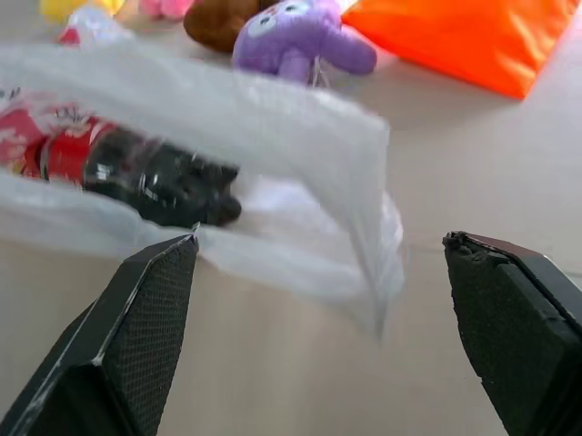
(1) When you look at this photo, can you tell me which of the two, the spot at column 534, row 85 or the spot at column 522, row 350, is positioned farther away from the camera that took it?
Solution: The spot at column 534, row 85.
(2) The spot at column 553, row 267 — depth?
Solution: 7.1cm.
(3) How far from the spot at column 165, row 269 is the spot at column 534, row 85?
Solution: 29.1cm.
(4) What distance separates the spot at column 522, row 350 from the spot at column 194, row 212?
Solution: 13.9cm.
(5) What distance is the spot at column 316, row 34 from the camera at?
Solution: 27.5cm.
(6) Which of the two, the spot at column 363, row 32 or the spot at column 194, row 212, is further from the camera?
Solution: The spot at column 363, row 32.
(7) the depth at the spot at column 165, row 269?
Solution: 7.9cm.
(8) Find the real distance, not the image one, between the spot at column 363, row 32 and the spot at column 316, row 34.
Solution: 4.3cm.
